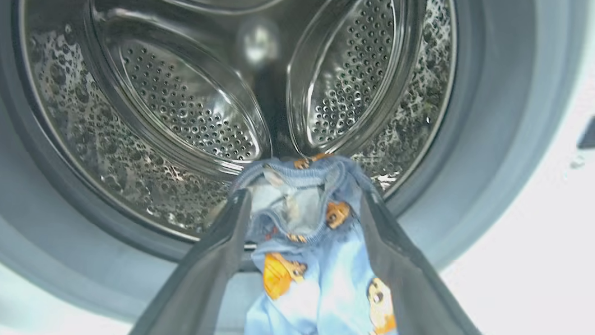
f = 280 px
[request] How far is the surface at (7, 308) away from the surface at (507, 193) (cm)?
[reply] ~32.3 centimeters
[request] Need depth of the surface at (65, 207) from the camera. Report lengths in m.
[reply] 0.210 meters.
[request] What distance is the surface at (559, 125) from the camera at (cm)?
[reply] Depth: 11.9 centimeters.
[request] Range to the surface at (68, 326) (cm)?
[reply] Approximately 20.2 centimeters.
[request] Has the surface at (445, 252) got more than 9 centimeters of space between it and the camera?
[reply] Yep.
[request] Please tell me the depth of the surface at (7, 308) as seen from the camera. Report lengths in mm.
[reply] That's 184 millimeters.
